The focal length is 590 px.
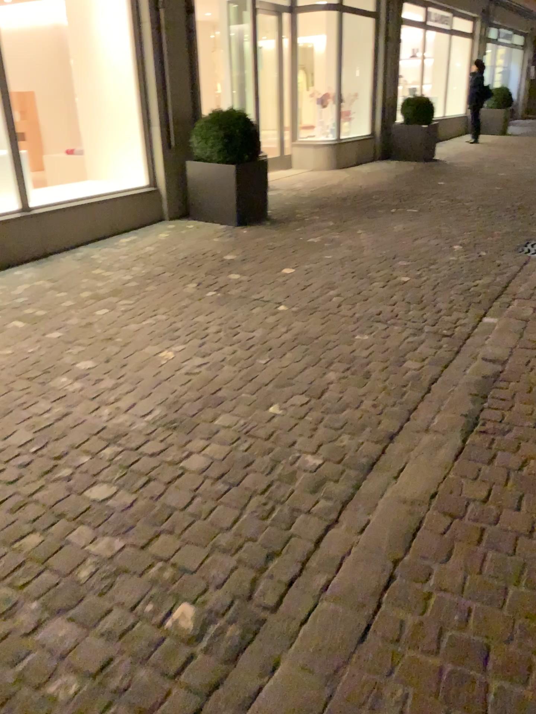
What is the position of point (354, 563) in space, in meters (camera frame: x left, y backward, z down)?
(-0.27, -1.80, 0.65)

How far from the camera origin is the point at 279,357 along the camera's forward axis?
3.15 meters

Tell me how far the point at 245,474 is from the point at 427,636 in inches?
34.8

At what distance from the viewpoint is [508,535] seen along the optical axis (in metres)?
1.86

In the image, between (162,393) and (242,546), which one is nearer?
(242,546)

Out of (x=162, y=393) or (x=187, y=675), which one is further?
(x=162, y=393)

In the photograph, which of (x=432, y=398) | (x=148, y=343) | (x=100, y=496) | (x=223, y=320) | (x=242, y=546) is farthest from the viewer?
(x=223, y=320)

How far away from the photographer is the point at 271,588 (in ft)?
5.65

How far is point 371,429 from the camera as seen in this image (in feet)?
8.20

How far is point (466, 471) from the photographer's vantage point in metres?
2.20

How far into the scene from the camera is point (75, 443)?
242cm

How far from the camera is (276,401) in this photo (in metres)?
2.72

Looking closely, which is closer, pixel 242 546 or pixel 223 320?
pixel 242 546

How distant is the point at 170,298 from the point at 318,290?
1021 mm

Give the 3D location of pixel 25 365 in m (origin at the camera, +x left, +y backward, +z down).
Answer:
(1.26, -3.09, 0.08)

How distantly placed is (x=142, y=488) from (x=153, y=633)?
2.09 feet

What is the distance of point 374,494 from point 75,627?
1061 mm

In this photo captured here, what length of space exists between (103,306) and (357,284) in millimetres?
1759

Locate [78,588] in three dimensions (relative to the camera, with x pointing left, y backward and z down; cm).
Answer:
(55, -173, 70)

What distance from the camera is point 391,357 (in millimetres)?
3141

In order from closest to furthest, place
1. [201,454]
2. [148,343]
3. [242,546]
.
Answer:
[242,546] → [201,454] → [148,343]

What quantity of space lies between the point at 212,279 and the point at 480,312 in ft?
6.21

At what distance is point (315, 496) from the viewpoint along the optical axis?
6.90ft
